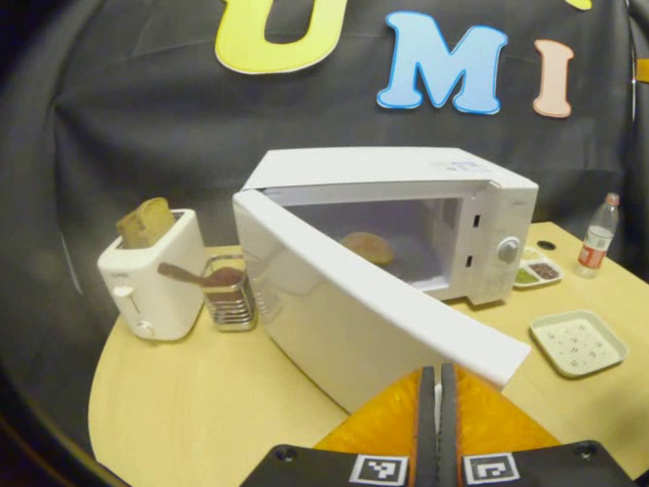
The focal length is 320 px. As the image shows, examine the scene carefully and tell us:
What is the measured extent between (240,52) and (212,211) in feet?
1.390

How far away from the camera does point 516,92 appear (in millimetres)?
678

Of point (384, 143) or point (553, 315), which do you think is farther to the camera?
point (384, 143)

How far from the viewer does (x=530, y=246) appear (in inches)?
28.07

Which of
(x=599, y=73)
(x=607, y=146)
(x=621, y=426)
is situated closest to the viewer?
(x=621, y=426)

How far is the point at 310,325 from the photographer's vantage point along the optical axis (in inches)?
10.61

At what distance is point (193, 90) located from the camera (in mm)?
604

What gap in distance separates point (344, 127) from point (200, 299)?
0.532m

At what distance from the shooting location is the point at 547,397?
0.997 ft

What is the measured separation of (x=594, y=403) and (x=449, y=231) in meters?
0.402

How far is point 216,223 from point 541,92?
1.018 metres

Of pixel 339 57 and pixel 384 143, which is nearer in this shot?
pixel 339 57

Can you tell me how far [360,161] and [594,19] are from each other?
113.8cm

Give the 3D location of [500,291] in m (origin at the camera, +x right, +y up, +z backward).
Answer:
(0.319, -0.107, -0.506)

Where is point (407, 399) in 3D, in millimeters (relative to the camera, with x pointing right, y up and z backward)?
(27, -70, -106)

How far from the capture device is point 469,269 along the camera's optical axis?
505 mm

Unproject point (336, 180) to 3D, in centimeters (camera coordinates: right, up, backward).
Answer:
(1.3, 9.4, -40.6)

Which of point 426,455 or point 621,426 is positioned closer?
point 426,455

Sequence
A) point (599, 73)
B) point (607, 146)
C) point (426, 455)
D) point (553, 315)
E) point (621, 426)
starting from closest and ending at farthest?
point (426, 455), point (621, 426), point (553, 315), point (599, 73), point (607, 146)

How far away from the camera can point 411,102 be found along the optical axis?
694mm

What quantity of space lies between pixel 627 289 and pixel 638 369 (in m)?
0.321

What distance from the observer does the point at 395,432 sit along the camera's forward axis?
0.085 m

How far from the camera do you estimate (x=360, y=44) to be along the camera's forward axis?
0.611 meters
